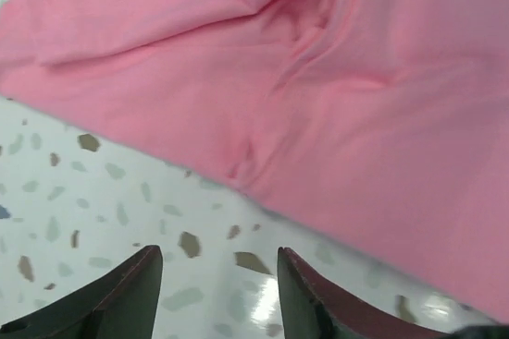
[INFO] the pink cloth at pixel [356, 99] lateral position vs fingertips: Right 8.2 cm.
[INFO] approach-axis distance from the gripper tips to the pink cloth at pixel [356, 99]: 11.1 cm.
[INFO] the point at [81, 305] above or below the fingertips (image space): Below.
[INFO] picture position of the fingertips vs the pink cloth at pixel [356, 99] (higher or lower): Lower.
